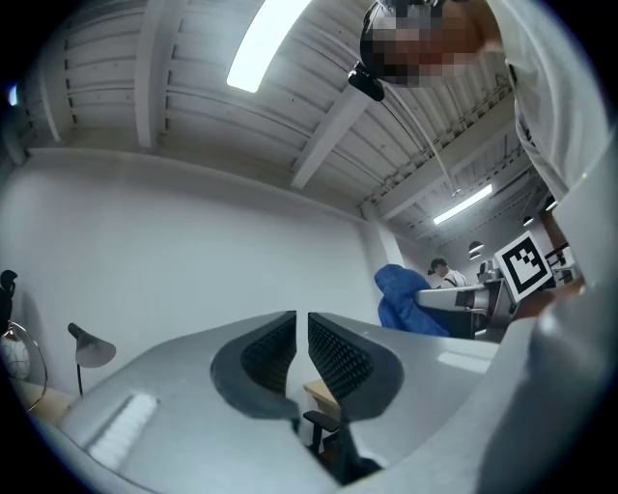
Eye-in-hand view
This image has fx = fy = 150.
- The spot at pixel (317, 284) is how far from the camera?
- about 49.2 in
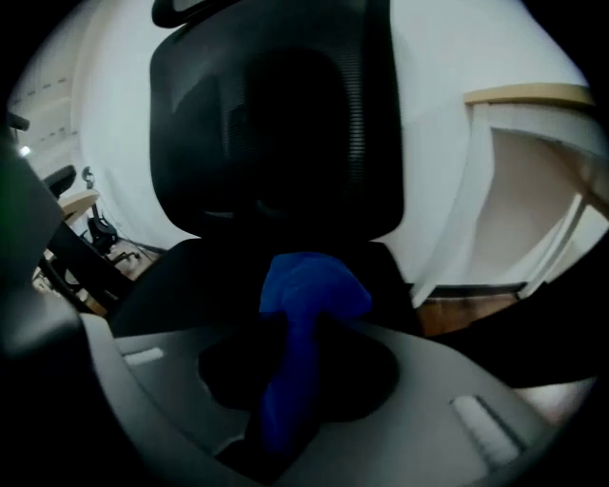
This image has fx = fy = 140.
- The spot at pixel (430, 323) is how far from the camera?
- about 14.2 in
